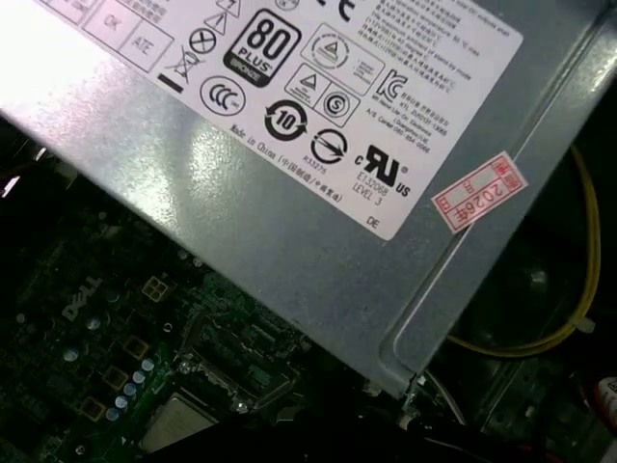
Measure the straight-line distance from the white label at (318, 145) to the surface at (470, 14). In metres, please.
0.034
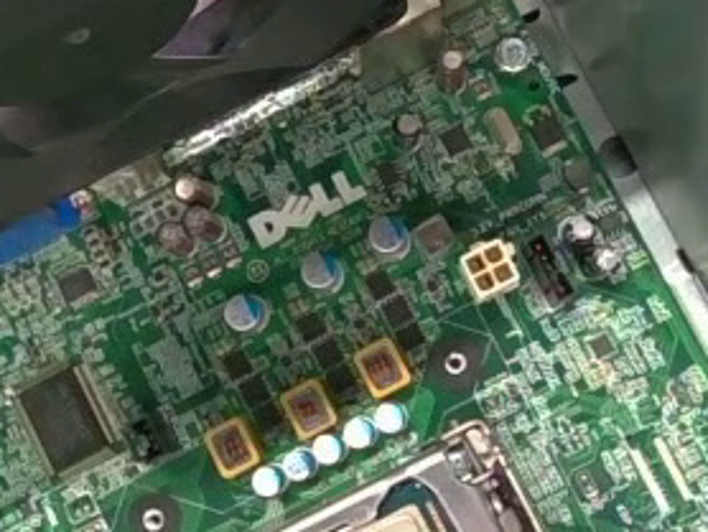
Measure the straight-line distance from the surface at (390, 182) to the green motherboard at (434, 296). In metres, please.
0.027
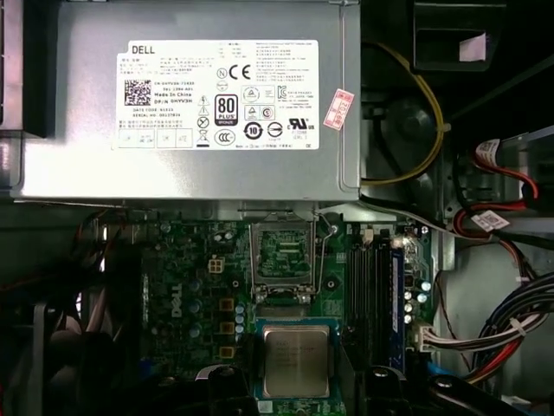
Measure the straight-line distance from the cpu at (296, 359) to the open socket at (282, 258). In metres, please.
0.123
